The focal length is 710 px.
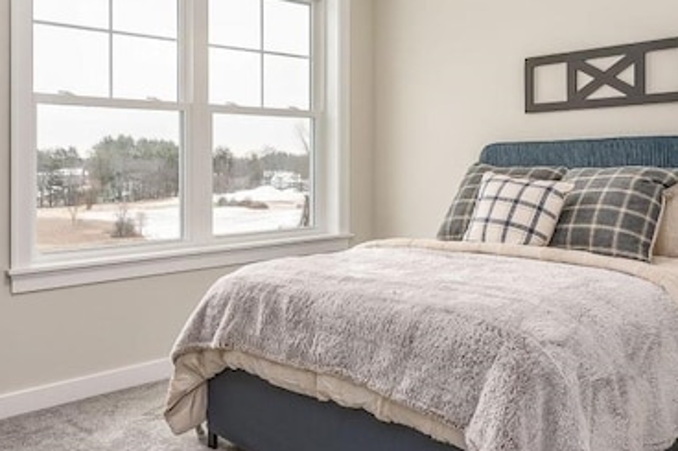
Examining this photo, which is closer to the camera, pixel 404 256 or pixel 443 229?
pixel 404 256

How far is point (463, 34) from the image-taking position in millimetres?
4203

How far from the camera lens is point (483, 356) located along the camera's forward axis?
5.93 ft

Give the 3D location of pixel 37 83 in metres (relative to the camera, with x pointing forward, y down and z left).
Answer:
(3.26, -0.66, 1.41)

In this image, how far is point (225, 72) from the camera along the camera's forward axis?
3987mm

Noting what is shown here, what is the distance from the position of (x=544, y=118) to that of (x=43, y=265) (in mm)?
2658

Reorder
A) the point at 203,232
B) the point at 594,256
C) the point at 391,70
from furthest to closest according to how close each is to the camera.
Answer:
the point at 391,70
the point at 203,232
the point at 594,256

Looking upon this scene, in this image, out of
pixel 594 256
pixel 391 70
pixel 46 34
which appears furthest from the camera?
pixel 391 70

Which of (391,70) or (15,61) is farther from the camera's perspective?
(391,70)

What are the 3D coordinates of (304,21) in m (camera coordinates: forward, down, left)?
(4.46, -1.31, 0.22)

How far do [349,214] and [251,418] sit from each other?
2.25 m

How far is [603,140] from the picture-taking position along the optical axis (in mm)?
3567

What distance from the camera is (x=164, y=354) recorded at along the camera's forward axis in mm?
3714

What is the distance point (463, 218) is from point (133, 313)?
1.70m

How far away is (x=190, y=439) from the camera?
9.18 ft

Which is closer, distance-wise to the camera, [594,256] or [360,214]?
[594,256]

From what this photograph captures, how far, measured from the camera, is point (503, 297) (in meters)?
2.04

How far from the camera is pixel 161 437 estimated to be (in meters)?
2.83

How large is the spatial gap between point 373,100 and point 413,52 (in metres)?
0.44

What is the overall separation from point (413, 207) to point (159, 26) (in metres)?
1.91

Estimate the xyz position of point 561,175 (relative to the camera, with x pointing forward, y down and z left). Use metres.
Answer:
(3.39, -0.24, -1.06)

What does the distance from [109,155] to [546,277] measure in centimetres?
224

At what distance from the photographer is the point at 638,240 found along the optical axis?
2.84m
